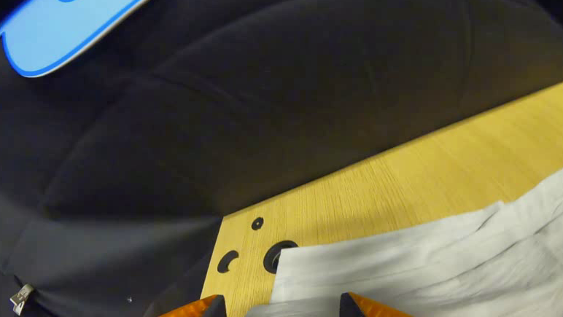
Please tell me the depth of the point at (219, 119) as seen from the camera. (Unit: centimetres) Looks like 24.8cm.
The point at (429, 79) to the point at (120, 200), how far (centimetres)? Around 49.2cm.
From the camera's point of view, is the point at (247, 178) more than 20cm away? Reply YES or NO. YES.
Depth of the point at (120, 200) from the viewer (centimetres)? Somewhere near 32.0cm.
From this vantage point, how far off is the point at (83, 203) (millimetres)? 296mm from the camera.
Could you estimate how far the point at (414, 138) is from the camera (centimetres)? The depth is 33.2cm.
